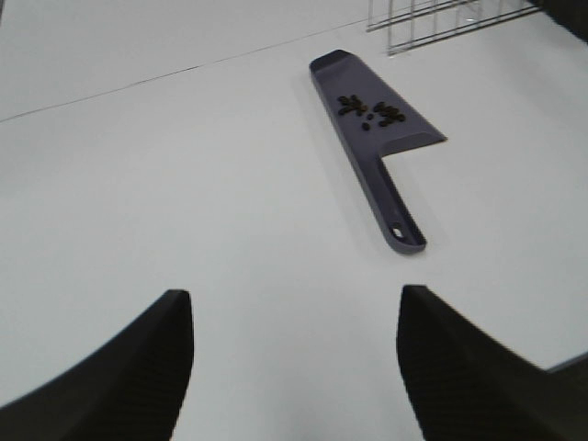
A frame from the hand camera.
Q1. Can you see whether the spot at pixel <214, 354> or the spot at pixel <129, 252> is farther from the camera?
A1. spot at pixel <129, 252>

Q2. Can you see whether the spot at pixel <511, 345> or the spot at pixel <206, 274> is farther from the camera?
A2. spot at pixel <206, 274>

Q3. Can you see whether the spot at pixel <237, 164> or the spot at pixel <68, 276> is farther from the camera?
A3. spot at pixel <237, 164>

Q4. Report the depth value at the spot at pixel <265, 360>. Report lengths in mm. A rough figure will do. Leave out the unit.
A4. 369

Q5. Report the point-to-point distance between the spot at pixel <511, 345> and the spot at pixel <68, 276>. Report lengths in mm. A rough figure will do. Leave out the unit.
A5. 401

